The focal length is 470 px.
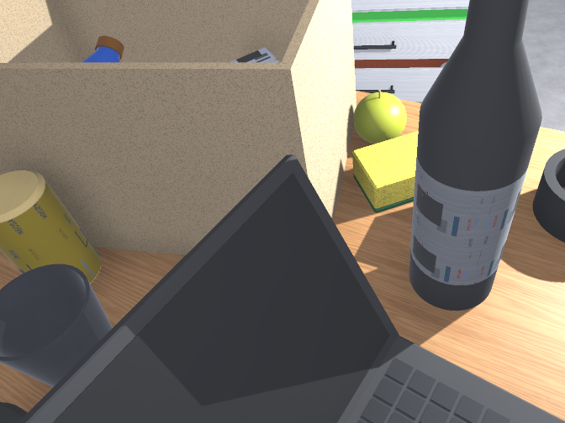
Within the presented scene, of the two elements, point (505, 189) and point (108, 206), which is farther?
point (108, 206)

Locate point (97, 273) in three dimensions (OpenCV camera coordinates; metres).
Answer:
(-0.191, 0.064, 0.498)

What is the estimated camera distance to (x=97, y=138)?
15.70 inches

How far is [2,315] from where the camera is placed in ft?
1.251

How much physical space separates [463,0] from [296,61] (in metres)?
1.198

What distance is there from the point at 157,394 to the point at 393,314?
233mm

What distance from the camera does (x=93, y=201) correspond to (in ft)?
1.538

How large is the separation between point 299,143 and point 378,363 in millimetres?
186

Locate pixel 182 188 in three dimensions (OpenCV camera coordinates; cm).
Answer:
(-8.8, -2.1, 42.1)

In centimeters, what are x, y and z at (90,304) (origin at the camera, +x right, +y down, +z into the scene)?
(-14.4, 7.0, 36.3)

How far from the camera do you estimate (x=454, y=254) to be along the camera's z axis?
352 mm

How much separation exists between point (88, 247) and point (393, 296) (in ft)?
1.007

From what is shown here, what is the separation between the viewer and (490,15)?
24.1 centimetres

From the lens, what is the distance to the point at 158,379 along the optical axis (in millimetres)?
250

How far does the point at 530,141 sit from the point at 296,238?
15.9 cm

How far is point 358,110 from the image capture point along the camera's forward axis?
552 mm

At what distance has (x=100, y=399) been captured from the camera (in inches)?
9.11

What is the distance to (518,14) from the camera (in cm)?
23.9

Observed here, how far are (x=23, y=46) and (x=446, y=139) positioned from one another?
51.2 centimetres
